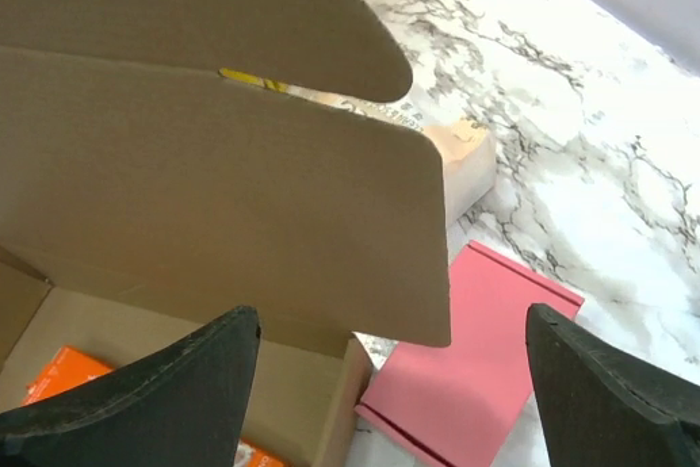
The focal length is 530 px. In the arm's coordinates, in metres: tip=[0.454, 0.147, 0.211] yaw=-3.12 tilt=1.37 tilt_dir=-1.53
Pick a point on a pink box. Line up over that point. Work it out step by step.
Pink box: pixel (448, 404)
Where the gripper would land: (427, 426)
Gap right in the image ≈ 0.012 m
Gap up in the image ≈ 0.012 m
Image right, in the arm's axes = (cos(yaw), sin(yaw)) = (cos(-3.12), sin(-3.12)) = (-1.000, -0.022)
Image up, in the arm's axes = (-sin(yaw), cos(yaw)) = (0.022, -1.000)
Move = gap right × image right + gap up × image up = 0.012 × (-1.000, -0.022) + 0.012 × (0.022, -1.000) = (-0.012, -0.012) m
Goal = tip + move = (0.454, 0.147) + (-0.012, -0.012) = (0.442, 0.135) m
Distance to move = √((-0.012)² + (-0.012)²) = 0.017 m
Lined up before the move (within 0.02 m)? 0.017 < 0.02, so yes
